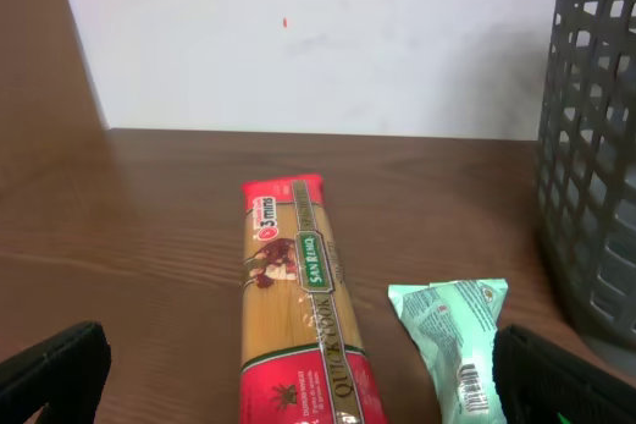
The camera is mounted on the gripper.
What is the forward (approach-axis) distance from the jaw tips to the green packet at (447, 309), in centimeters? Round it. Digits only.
13
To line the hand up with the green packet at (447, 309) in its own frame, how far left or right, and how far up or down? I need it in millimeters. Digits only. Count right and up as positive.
98, -105
